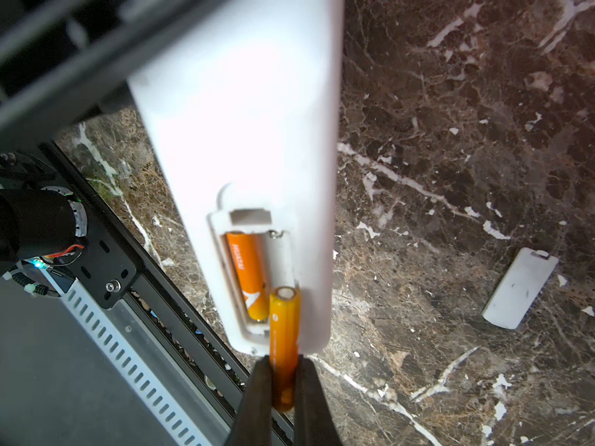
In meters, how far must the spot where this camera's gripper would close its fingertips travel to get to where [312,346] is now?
0.02

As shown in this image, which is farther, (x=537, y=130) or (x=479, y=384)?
(x=479, y=384)

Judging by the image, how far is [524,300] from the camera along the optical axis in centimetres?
20.2

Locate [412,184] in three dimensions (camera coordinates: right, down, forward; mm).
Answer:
(92, -29, 212)

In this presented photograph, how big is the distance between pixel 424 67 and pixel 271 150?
0.20m

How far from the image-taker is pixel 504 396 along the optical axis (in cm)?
21.7

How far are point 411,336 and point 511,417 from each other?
100 mm

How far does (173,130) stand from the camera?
0.06 metres

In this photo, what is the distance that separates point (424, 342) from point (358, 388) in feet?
0.24

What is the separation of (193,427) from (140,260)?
0.18 m

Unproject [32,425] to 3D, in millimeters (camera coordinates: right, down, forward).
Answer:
(-363, 258, 306)

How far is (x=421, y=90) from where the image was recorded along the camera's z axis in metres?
0.20

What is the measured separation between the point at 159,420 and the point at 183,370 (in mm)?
71

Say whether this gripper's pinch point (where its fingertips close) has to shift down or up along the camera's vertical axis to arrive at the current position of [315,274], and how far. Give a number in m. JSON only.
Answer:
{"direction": "up", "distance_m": 0.037}

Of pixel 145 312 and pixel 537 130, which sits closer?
pixel 537 130

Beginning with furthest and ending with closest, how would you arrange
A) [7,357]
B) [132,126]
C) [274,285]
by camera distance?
[7,357], [132,126], [274,285]

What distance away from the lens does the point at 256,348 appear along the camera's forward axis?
0.10 m

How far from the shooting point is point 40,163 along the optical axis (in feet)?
0.83

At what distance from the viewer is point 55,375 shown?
0.957 ft

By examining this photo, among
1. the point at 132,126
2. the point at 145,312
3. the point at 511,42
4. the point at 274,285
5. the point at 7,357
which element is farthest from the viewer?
the point at 7,357

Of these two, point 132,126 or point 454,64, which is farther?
point 132,126

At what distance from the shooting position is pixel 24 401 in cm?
30.4

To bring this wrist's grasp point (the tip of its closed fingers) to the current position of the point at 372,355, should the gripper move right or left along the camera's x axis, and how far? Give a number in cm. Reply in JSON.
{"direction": "right", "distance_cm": 7.5}

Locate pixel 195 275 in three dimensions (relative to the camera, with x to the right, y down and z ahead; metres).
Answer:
(-0.107, 0.052, 0.250)

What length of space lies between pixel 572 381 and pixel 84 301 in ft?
1.54

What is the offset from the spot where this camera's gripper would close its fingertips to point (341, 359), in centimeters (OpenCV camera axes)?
(4.8, 6.7, 14.3)

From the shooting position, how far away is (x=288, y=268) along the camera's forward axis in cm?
8.4
